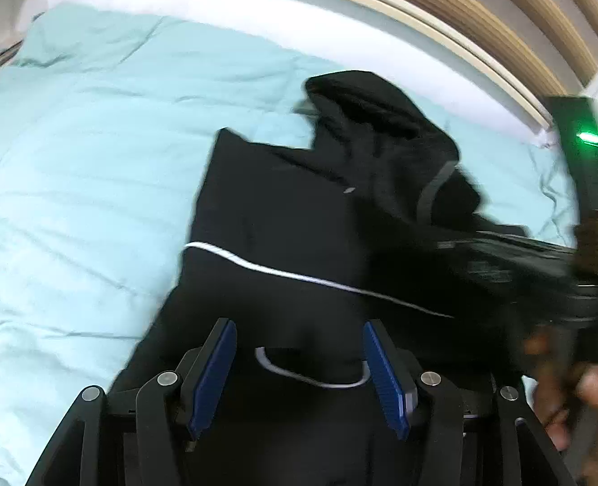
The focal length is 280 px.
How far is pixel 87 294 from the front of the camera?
190mm

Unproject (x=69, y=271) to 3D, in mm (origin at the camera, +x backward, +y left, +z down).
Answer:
(-192, 212, 24)

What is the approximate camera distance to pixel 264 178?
1.019ft

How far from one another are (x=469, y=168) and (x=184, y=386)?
644 mm

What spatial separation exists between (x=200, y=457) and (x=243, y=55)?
621 mm

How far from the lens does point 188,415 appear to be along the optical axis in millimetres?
61

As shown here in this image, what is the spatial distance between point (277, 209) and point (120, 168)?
195 mm

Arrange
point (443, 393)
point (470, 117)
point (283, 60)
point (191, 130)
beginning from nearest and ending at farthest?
point (443, 393) < point (191, 130) < point (283, 60) < point (470, 117)

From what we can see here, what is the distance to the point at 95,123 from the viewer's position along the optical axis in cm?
28.6

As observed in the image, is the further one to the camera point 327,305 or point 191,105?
point 191,105

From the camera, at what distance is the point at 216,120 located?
36.5 cm

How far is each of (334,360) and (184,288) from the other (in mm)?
139

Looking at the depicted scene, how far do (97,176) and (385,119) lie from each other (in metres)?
0.442

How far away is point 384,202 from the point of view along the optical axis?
36.9 cm

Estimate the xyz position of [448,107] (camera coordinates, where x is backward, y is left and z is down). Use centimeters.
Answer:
(-67.1, -44.1, -40.5)

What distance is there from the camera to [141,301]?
0.213 m

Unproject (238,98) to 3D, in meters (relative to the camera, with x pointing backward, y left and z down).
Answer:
(-0.413, 0.100, -0.240)

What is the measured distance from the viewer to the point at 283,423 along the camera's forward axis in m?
0.181

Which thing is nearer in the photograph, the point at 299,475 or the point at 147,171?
the point at 299,475

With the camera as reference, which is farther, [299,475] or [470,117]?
[470,117]

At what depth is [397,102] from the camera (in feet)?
1.399

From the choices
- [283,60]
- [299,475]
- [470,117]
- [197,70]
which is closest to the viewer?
[299,475]

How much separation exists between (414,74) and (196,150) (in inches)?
24.42
